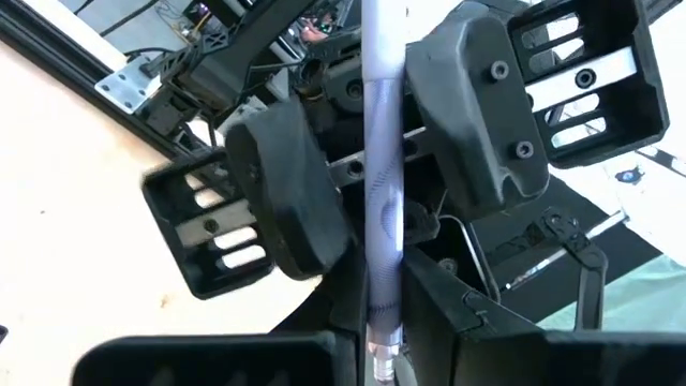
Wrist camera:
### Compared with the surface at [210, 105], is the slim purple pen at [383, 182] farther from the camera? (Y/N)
N

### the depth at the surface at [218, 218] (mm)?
135 mm

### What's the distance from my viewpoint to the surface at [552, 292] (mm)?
2091 mm

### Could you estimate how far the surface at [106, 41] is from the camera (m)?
0.543 m

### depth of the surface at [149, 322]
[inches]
12.4 in

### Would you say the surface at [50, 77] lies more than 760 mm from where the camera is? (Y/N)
N

